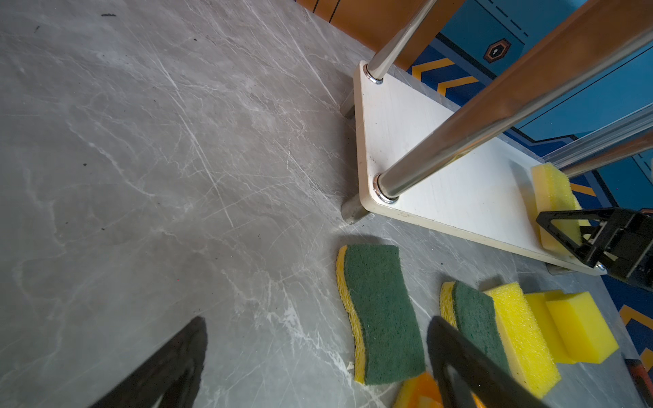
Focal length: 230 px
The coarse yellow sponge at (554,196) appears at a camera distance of 337 millimeters.
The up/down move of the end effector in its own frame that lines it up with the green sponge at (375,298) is 86 millimeters down.
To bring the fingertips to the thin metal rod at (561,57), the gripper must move 119 millimeters to the right, 96 millimeters up and 65 millimeters forward.
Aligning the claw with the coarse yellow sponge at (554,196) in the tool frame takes 352 millimeters to the right and 59 millimeters down.
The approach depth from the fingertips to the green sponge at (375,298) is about 92 millimeters.
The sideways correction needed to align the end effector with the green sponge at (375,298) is 55 millimeters to the right.
